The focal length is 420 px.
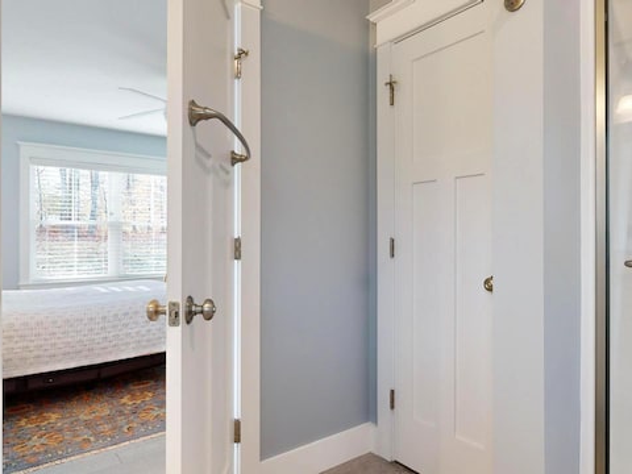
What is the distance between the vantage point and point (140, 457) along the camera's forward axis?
7.36ft

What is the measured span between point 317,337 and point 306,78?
124 cm

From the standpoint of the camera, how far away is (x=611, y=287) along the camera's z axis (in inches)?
48.3

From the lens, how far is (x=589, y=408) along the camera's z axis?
116 centimetres

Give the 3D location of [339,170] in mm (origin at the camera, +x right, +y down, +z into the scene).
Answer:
(119, -334, 2102)

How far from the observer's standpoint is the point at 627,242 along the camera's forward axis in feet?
4.38

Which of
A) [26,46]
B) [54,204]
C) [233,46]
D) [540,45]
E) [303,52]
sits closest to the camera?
[540,45]

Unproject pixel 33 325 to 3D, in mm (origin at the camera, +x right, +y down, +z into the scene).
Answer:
(-1896, 599, 2937)

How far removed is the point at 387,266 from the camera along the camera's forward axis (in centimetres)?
210

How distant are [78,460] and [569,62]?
9.08 feet

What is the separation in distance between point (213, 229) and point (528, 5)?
114 centimetres

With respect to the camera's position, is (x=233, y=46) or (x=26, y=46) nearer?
(x=233, y=46)

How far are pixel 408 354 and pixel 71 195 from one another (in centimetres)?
474

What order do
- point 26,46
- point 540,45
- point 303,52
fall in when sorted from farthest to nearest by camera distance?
1. point 26,46
2. point 303,52
3. point 540,45

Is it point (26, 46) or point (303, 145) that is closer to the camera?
point (303, 145)

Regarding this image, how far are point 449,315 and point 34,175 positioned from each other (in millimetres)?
4999

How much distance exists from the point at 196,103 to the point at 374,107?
50.8 inches

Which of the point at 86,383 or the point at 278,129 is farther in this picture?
the point at 86,383

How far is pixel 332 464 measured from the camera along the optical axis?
2024mm

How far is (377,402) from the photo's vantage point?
2161mm

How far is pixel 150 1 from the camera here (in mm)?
2439

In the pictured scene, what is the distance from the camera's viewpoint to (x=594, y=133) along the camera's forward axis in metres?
1.18

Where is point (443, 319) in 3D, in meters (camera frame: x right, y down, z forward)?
(0.58, 0.37, 1.86)
